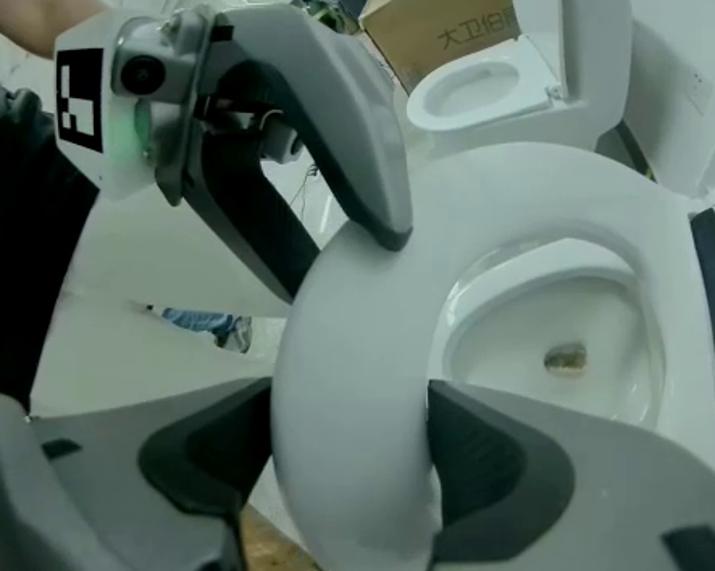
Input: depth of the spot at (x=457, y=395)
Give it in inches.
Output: 2.9
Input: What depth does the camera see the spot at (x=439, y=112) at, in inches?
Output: 25.8
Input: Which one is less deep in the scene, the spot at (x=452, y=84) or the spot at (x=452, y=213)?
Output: spot at (x=452, y=213)
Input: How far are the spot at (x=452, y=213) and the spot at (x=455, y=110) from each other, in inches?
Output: 32.1
